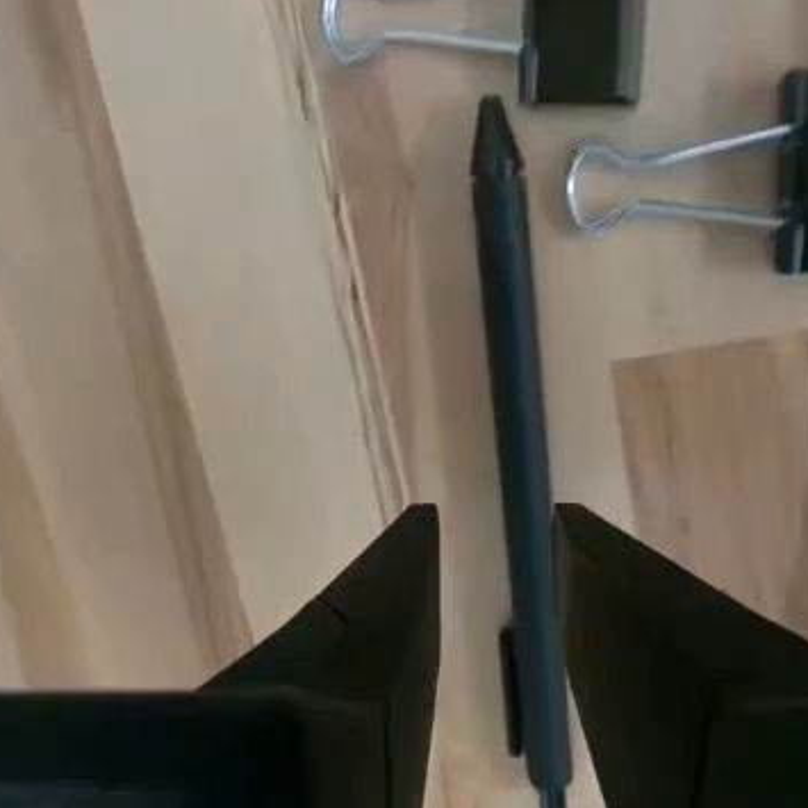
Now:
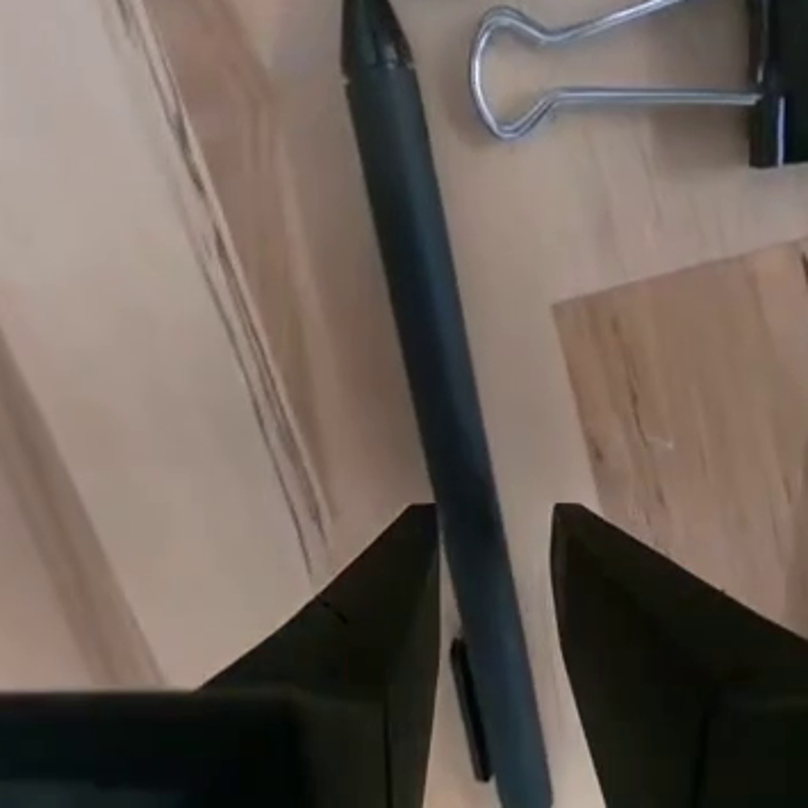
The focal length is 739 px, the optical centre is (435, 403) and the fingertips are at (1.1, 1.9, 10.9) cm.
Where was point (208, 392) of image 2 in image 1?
[324, 398]
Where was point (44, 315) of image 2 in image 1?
[204, 329]
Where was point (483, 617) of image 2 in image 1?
[530, 609]
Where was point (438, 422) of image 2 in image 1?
[511, 441]
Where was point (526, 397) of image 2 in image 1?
[584, 431]
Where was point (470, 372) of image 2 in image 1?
[542, 407]
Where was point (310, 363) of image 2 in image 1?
[413, 385]
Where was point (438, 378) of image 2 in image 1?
[517, 408]
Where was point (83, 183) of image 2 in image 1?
[252, 232]
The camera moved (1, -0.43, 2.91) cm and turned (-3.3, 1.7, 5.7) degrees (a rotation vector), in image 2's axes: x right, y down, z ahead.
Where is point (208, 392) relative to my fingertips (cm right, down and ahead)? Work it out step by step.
In image 1: (324, 398)
Lens distortion: small
Without the rotation = (324, 398) rotated by (3.3, -1.7, -5.7) degrees = (299, 368)
Parallax in x = 299 - 208 = 91 px
Pixels from centre = 299 - 435 = -136 px
Depth = (focal length · move right - pixels from centre · move ahead) / parallax = (739 · 1 - (-136) · 2.91) / 91 = (739 - (-395.76)) / 91 = 1134.76 / 91 = 12.5 cm
Right of the camera = (x - centre x) · depth / focal length = (208 - 435) · 12.5 / 739 = -3.8 cm
Down from the camera = (y - centre y) · depth / focal length = (392 - 403) · 12.5 / 739 = -0.2 cm
Offset = (right, down, depth) - fingertips = (-3.8, -0.2, 12.5) - (1.1, 1.9, 10.9) = (-4.9, -2.1, 1.6) cm
Between the fingers? no
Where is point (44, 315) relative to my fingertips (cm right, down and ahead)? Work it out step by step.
In image 1: (204, 329)
Lens distortion: small
Without the rotation = (204, 329) rotated by (3.3, -1.7, -5.7) degrees = (170, 310)
Parallax in x = 170 - 44 = 126 px
Pixels from centre = 170 - 435 = -265 px
Depth = (focal length · move right - pixels from centre · move ahead) / parallax = (739 · 1 - (-265) · 2.91) / 126 = (739 - (-771.15)) / 126 = 1510.15 / 126 = 12.0 cm
Right of the camera = (x - centre x) · depth / focal length = (44 - 435) · 12.0 / 739 = -6.3 cm
Down from the camera = (y - centre y) · depth / focal length = (315 - 403) · 12.0 / 739 = -1.4 cm
Offset = (right, down, depth) - fingertips = (-6.3, -1.4, 12.0) - (1.1, 1.9, 10.9) = (-7.4, -3.3, 1.1) cm
Between the fingers? no
